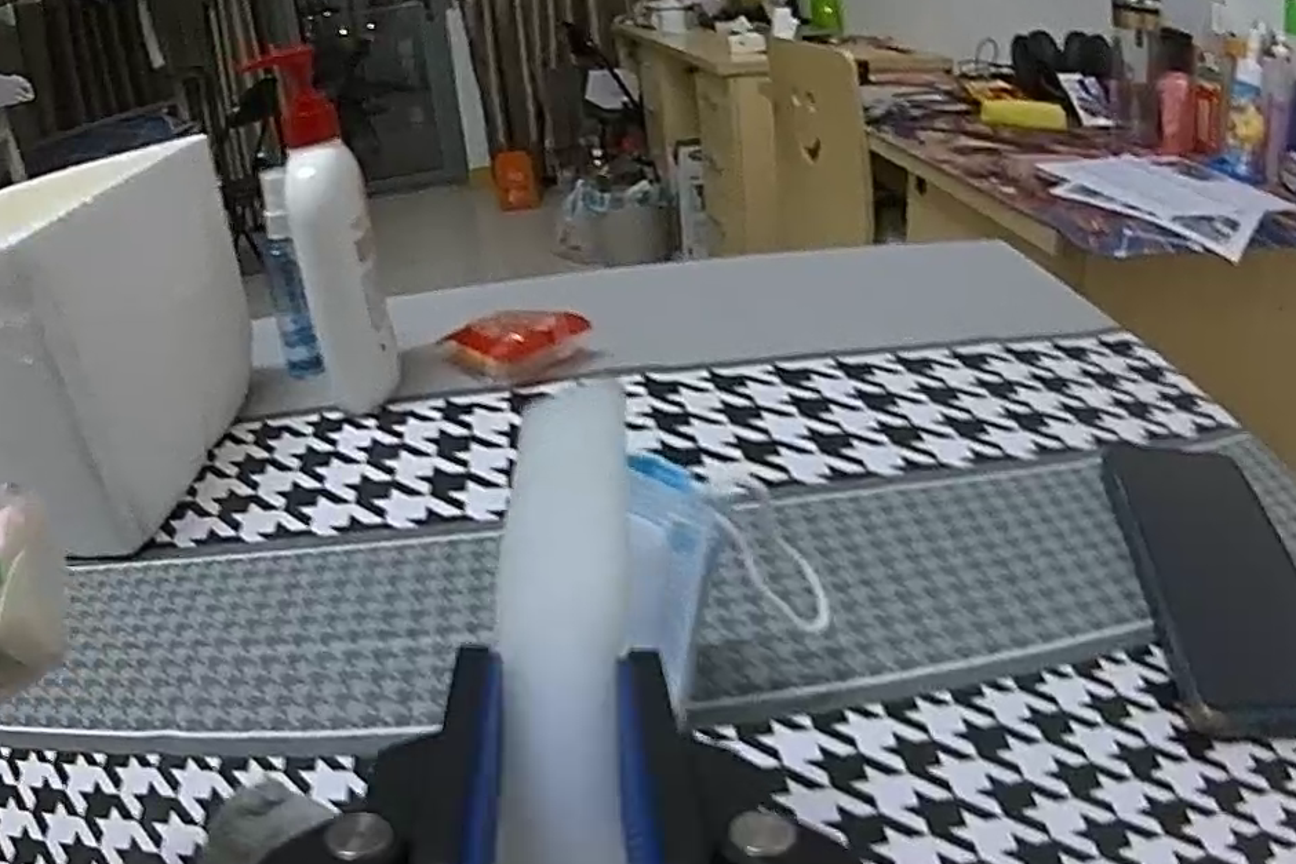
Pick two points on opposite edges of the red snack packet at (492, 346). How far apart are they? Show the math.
True span ≈ 8.1 cm
Opposite edges: (443, 346), (581, 346)
Span in the image = 581 − 443 = 138 px
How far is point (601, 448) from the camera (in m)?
0.152
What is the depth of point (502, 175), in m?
3.349
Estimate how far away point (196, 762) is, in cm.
25.7
